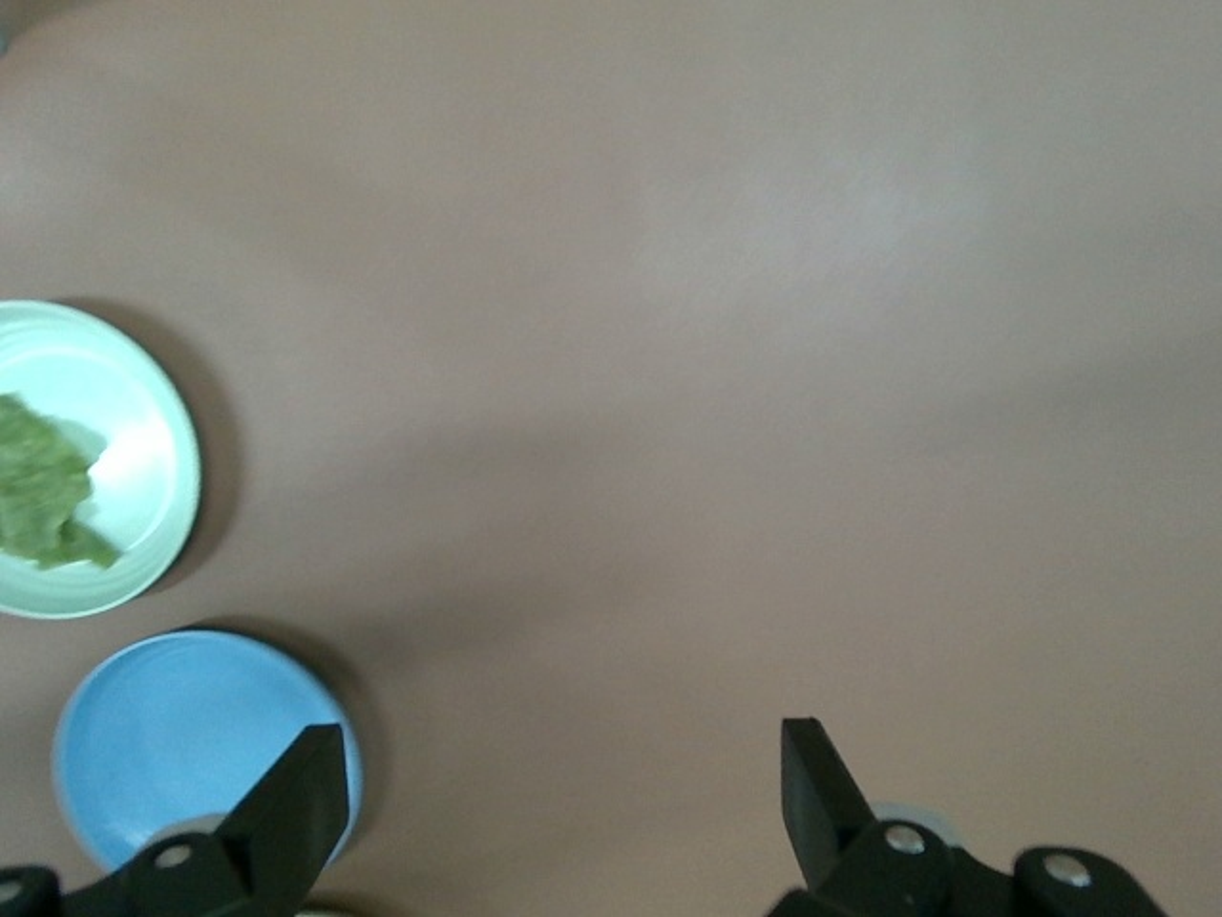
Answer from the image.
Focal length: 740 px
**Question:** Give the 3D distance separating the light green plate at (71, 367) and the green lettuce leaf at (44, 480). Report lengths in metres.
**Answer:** approximately 0.073 m

